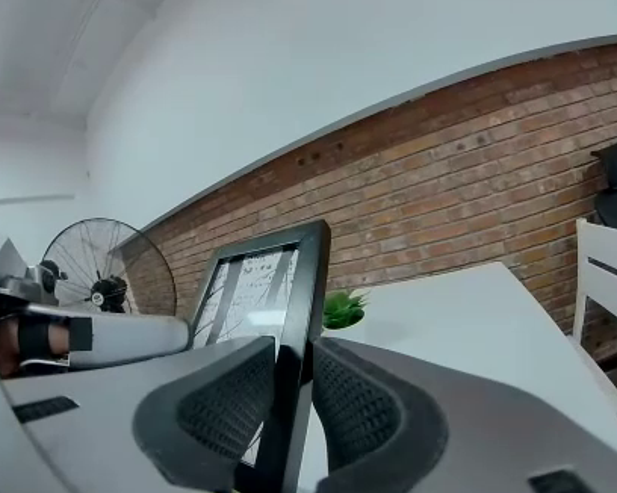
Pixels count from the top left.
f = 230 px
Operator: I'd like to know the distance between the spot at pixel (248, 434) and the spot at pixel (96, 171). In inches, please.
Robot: I get 117.9 in.
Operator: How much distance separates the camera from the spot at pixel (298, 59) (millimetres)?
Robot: It's about 780 mm away.
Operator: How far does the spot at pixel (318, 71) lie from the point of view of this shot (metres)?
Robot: It's about 0.764 m away.
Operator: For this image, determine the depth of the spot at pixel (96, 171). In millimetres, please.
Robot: Maybe 1833 mm.
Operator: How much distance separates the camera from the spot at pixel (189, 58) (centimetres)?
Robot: 100.4 cm, roughly.
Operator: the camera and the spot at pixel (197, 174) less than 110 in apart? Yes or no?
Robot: Yes.
